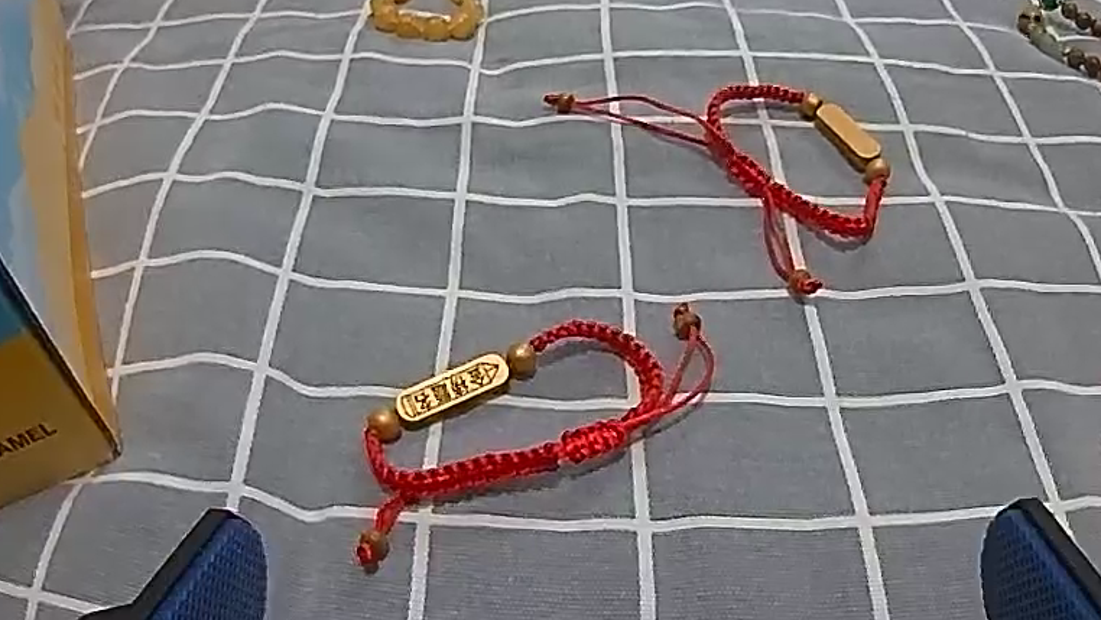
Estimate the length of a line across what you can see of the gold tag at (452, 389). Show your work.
Actual span ≈ 3.0 cm
Edge pixels: (398, 414), (507, 365)
Span in pixels = √((507 − 398)² + (414 − 365)²) = 120 px
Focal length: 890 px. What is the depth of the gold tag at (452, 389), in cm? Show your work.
Depth = focal length × actual span / span in pixels = 890 × 3.0 / 120 = 22.2 cm
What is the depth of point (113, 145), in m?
0.281
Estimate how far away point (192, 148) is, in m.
0.277
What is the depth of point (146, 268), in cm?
24.1
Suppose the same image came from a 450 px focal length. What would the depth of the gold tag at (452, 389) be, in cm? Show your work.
Depth = focal length × actual span / span in pixels = 450 × 3.0 / 120 = 11.2 cm
